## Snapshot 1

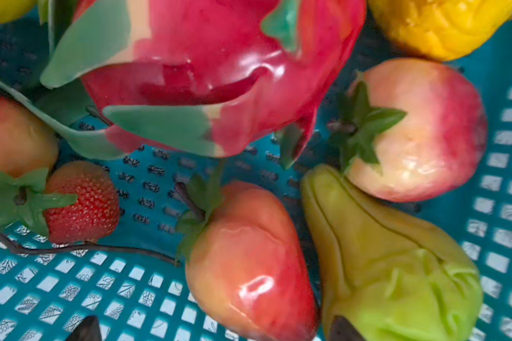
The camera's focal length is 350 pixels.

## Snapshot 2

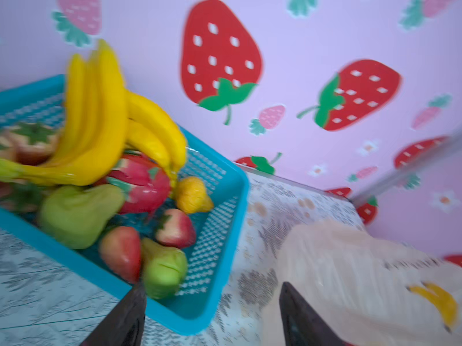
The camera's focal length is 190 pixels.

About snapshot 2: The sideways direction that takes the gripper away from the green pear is right.
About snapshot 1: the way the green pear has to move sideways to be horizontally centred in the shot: left.
